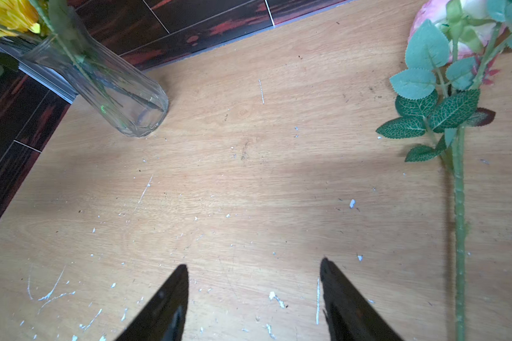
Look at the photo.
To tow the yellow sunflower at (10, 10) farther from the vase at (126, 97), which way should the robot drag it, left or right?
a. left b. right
a
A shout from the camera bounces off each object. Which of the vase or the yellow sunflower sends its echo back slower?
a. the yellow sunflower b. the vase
b
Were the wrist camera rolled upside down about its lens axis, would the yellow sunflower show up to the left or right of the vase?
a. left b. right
b
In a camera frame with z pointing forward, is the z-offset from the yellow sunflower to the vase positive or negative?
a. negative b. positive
b
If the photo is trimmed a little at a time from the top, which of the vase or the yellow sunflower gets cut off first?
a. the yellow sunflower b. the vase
a
